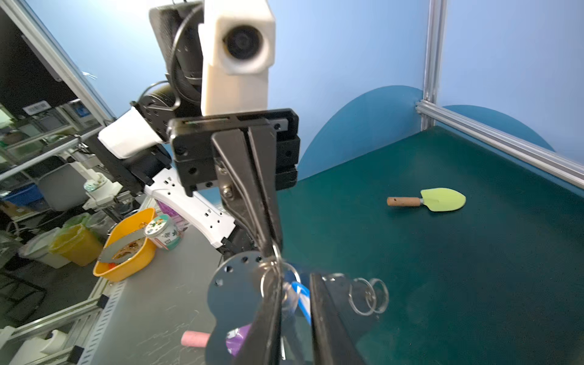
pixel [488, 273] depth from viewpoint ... 0.402 m
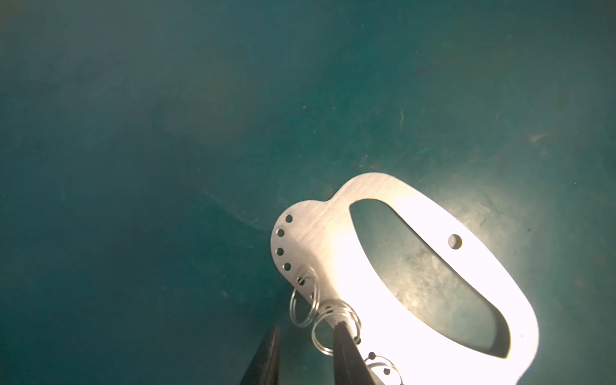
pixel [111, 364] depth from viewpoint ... 0.117 m
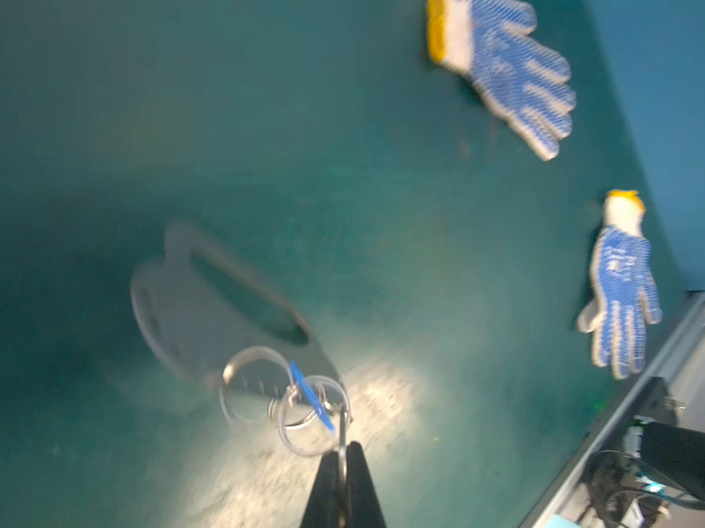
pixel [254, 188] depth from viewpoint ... 0.208 m
